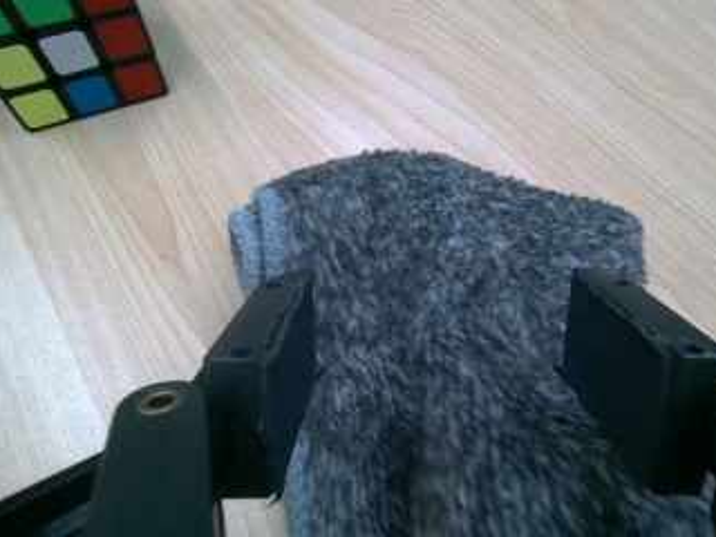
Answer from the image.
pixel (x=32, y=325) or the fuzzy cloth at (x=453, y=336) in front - The fuzzy cloth at (x=453, y=336)
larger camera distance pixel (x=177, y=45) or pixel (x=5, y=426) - Pixel (x=177, y=45)
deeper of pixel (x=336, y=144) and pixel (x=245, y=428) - Pixel (x=336, y=144)
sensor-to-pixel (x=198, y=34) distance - 23.5 centimeters
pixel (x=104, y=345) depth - 15.8 centimeters
